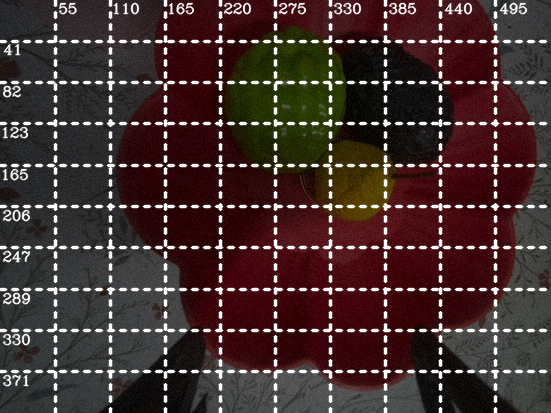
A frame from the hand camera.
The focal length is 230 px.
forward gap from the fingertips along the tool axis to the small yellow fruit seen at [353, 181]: 0.065 m
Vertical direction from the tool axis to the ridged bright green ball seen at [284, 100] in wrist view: Up
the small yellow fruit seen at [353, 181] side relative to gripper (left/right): Right
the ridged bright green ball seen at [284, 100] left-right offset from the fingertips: 0.008 m left
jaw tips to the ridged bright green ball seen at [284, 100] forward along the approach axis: 0.056 m
